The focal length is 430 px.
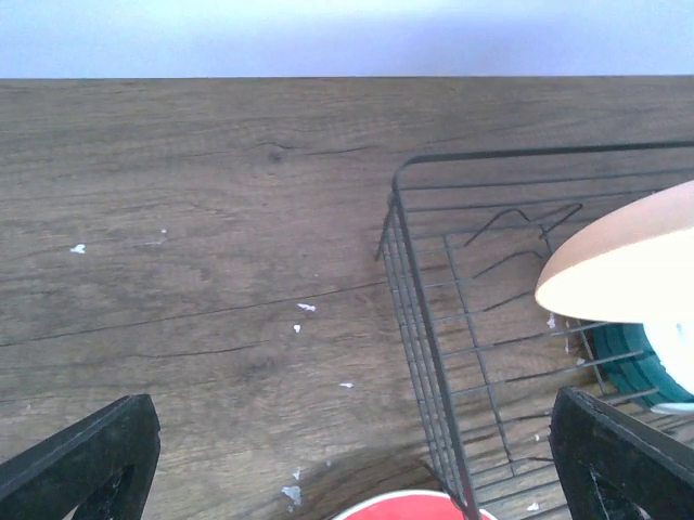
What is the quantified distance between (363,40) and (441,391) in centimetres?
33.0

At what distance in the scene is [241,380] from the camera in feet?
1.07

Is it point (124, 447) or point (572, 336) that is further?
point (572, 336)

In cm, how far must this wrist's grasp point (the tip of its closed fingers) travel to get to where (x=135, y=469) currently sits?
4.6

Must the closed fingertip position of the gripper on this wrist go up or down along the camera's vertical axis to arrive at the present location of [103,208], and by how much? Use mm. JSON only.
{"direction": "up", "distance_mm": 80}

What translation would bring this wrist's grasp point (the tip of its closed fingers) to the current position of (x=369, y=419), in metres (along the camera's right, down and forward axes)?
(0.014, 0.089, 0.242)

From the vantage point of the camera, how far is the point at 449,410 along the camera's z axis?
0.790 ft

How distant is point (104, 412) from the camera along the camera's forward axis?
0.264ft

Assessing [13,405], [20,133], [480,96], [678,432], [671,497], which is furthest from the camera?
[480,96]

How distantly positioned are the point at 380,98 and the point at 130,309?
1.028ft

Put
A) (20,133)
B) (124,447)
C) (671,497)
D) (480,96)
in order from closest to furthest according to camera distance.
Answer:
(671,497) → (124,447) → (20,133) → (480,96)

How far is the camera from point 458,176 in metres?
0.43

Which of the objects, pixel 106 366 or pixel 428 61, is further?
pixel 428 61

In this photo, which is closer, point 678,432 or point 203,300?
point 203,300

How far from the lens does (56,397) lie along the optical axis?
294 millimetres

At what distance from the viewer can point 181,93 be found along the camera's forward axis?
0.40m

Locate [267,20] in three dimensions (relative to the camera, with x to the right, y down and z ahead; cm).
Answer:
(-7.2, -20.9, 36.0)

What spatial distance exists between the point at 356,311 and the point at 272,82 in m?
0.24

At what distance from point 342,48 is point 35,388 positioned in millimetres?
380

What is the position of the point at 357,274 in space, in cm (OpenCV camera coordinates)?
(0.5, 1.0, 37.5)

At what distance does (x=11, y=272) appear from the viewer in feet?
1.03

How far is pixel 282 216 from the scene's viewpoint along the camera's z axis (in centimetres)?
37.7

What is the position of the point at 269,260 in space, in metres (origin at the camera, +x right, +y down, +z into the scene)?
(-0.070, -0.003, 0.361)

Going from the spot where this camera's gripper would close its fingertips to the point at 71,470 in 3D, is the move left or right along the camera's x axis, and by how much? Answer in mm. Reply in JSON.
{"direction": "left", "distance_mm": 45}

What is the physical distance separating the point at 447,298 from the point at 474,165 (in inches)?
5.98

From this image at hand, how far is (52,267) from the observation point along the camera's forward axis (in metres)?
0.32

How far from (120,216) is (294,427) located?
0.22m
